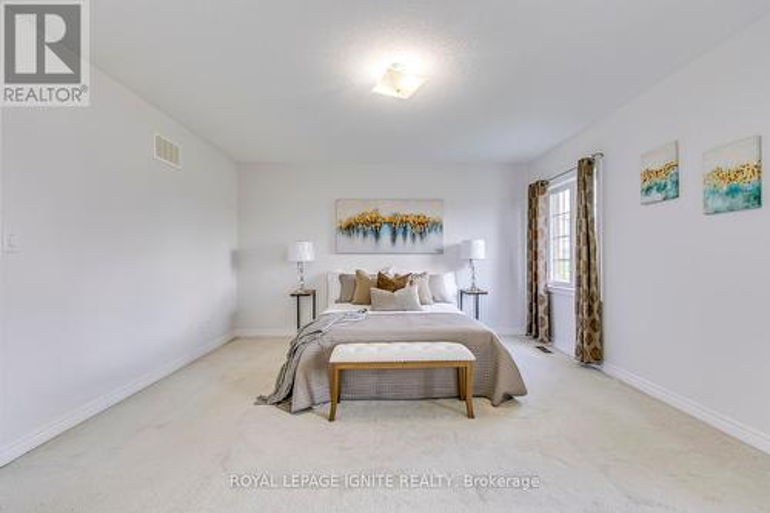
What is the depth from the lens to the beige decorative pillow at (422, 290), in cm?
450.8
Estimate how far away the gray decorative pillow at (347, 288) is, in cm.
470.3
